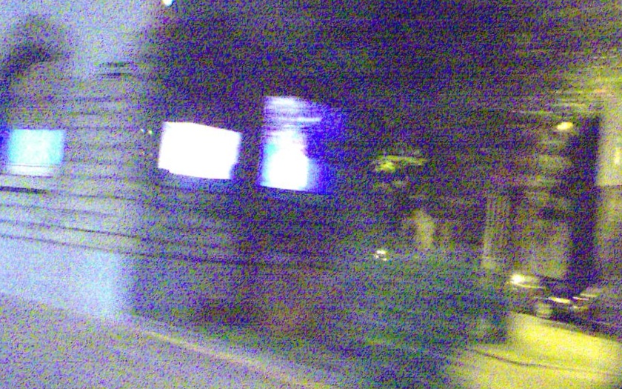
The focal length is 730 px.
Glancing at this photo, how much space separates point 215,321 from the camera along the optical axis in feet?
30.4

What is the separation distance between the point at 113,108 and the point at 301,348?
3642 millimetres

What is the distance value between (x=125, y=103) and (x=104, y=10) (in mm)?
1240

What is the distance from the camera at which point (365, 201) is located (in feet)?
24.4

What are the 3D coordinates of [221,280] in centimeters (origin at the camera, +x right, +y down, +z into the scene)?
(-109, 104, 934)

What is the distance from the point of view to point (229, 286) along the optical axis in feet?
30.9

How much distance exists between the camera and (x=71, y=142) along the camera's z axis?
31.9 ft

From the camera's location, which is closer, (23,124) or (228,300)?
(228,300)

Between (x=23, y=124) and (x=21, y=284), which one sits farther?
(x=23, y=124)

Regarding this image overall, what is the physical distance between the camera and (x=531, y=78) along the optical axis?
294 inches

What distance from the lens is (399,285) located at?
6.35 m

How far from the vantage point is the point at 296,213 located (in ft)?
32.8

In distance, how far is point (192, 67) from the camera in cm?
948

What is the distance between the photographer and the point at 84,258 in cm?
923

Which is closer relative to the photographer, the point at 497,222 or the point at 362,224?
the point at 362,224

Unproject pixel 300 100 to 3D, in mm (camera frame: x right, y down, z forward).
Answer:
(-114, -1236, 10297)

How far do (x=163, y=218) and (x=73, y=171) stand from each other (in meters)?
1.41

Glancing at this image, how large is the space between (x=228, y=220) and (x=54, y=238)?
217 centimetres

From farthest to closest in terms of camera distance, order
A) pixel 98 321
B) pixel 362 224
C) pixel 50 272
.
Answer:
pixel 50 272, pixel 98 321, pixel 362 224

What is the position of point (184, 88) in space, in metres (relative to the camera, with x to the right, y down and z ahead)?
(-1.52, -1.24, 9.43)

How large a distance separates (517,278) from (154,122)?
698cm

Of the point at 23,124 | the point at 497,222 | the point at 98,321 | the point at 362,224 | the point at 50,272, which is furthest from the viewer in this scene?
the point at 497,222

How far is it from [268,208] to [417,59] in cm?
381
